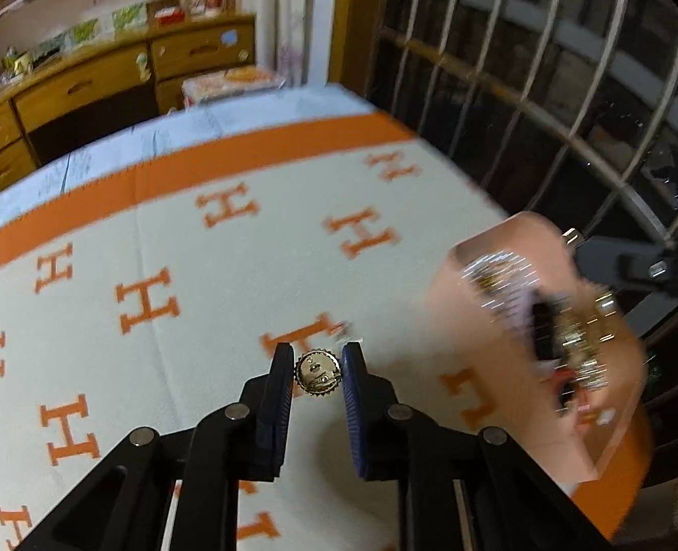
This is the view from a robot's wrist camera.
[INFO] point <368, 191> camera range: 281mm
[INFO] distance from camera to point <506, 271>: 240mm
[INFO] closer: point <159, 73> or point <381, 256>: point <381, 256>
